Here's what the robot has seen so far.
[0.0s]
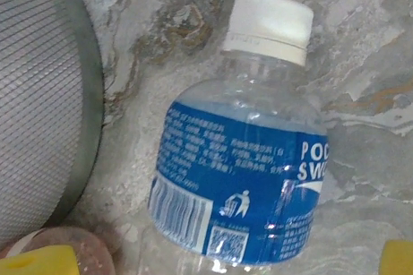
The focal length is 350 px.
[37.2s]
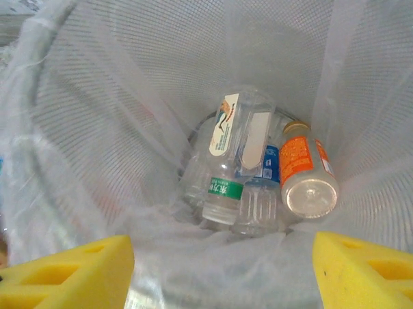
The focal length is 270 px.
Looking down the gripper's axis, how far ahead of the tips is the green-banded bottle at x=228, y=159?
approx. 204 mm
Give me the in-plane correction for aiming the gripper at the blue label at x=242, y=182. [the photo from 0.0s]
right 4 mm, then up 10 mm
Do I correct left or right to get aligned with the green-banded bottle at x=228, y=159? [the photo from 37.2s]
right
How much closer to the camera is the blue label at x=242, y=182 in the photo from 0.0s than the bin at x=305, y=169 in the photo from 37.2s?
157 mm
